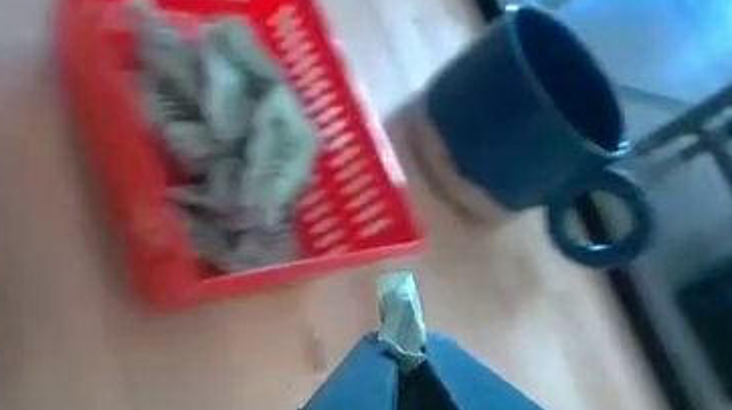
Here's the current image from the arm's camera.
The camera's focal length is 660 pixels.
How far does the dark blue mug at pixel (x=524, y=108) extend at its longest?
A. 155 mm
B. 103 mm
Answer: A. 155 mm
